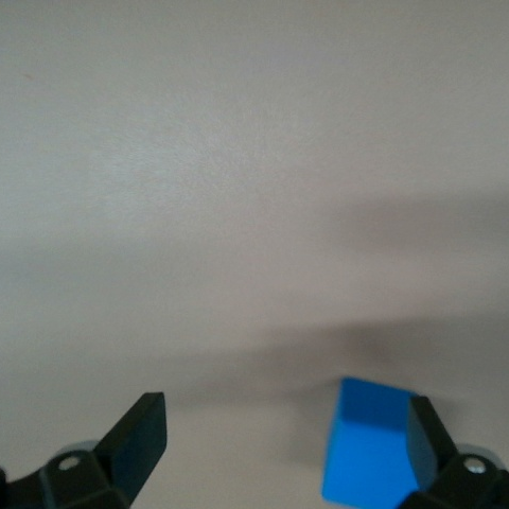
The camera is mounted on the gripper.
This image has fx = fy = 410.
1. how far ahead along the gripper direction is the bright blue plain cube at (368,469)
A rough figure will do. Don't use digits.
Four centimetres.
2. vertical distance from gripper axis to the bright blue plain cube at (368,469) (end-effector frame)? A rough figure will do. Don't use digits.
Down: six centimetres.
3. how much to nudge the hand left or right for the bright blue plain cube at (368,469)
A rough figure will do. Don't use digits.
Right: four centimetres.
